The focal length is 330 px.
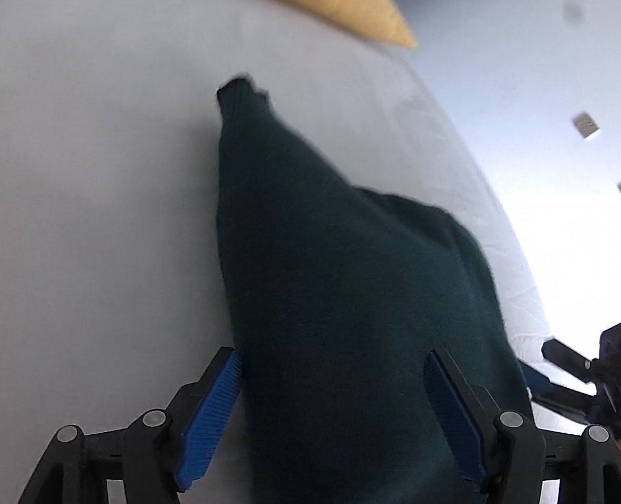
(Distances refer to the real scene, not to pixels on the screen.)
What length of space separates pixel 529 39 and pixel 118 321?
6.254ft

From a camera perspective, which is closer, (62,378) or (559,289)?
(62,378)

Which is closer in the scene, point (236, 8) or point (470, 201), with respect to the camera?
point (236, 8)

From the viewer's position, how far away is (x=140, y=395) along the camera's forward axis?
0.109 m

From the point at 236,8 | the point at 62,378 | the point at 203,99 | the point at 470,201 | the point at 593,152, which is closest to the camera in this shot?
the point at 62,378

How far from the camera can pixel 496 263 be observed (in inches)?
15.00

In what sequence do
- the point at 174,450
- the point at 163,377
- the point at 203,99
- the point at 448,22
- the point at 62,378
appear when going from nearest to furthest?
the point at 174,450, the point at 62,378, the point at 163,377, the point at 203,99, the point at 448,22

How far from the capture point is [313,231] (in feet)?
0.473

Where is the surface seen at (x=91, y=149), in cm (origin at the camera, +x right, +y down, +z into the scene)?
(-11.8, -5.6, 14.2)

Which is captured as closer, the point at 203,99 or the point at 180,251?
the point at 180,251

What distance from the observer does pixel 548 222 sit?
46.05 inches

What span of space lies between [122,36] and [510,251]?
55.7cm

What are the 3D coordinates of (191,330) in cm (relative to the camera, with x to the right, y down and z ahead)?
(-5.3, 3.4, 13.6)

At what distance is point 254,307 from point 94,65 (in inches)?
7.96

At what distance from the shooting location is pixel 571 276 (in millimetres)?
1096

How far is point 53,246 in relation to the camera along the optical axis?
0.366 feet

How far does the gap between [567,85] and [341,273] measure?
1.675m

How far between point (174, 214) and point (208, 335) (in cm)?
6.4

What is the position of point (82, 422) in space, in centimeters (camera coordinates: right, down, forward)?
(-8.7, 6.1, 8.9)

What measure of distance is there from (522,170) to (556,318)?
691mm

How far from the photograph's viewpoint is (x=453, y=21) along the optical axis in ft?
4.628

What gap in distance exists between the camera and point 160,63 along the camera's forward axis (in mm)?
202

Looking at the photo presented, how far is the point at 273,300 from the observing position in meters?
0.129
